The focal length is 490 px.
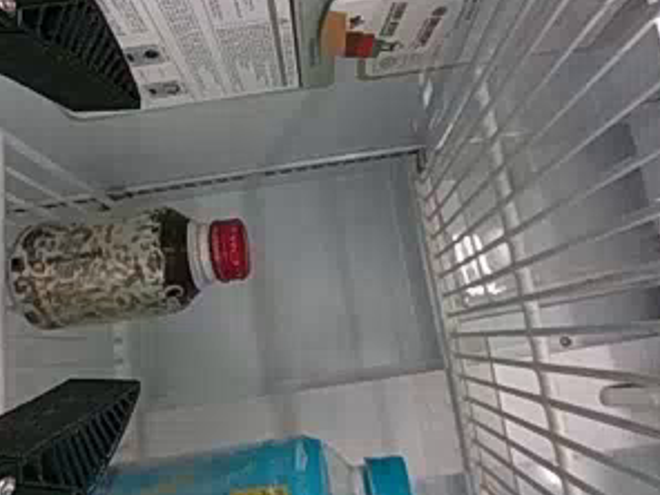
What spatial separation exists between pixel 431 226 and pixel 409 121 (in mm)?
97

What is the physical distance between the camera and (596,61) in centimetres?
31.7

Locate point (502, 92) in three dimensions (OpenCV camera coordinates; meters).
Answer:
(0.087, -0.079, 0.246)

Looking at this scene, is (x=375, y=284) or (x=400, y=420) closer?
(x=400, y=420)

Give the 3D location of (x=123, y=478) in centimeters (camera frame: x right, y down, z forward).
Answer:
(-10.7, 12.0, 24.9)

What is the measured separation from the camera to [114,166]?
1.206 ft

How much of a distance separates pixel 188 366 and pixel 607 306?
371 mm

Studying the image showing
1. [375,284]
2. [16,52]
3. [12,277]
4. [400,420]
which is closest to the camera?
[16,52]

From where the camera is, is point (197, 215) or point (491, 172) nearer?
point (491, 172)

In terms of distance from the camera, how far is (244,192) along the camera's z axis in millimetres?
444

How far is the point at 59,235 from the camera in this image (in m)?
0.266

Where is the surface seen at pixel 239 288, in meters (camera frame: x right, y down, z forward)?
(-0.081, 0.037, 0.433)

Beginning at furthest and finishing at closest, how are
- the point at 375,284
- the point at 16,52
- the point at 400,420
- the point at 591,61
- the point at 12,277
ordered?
the point at 375,284 → the point at 400,420 → the point at 591,61 → the point at 12,277 → the point at 16,52

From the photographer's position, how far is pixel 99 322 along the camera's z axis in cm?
27.9

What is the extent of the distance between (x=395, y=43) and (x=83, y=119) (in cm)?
19.4

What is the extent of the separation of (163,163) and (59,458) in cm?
29.5

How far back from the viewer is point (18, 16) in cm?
10.9

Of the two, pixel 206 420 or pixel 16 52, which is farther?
pixel 206 420

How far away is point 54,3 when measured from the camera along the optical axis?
0.117m

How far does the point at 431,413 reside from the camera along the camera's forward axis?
40.3 centimetres

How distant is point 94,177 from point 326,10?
0.804 ft

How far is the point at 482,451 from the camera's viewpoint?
1.237 feet

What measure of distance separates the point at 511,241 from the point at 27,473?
230 mm
